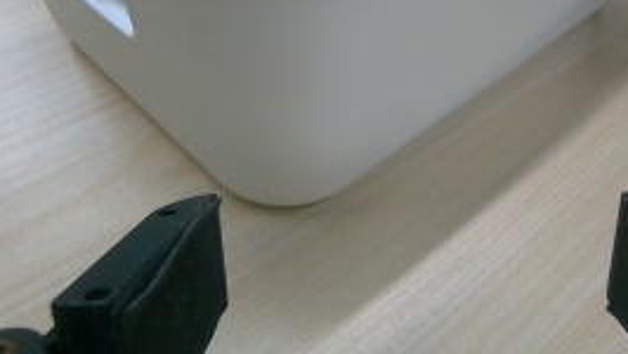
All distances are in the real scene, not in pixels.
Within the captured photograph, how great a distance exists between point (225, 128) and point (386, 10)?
61mm

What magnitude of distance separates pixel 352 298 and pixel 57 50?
0.602ft

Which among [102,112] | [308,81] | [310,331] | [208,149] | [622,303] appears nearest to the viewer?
[622,303]

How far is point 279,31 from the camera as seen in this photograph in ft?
0.402

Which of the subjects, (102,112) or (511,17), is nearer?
(511,17)

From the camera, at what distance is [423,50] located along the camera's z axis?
0.157 meters

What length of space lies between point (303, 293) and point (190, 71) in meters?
0.077

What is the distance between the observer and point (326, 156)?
0.167 meters

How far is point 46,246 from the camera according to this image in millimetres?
181

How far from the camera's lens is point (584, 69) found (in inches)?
9.89

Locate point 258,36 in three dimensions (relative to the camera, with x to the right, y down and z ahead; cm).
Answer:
(-1.3, -3.3, 12.5)

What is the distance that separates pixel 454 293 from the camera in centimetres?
16.7

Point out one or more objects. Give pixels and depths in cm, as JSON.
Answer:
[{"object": "tub", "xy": [326, 79], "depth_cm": 13.9}]

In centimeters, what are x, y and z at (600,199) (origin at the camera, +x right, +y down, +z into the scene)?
(11.6, 0.9, 19.4)

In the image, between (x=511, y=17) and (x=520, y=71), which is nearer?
(x=511, y=17)

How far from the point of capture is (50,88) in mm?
234

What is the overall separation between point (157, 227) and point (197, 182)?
0.116 m

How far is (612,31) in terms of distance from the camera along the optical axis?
0.903ft
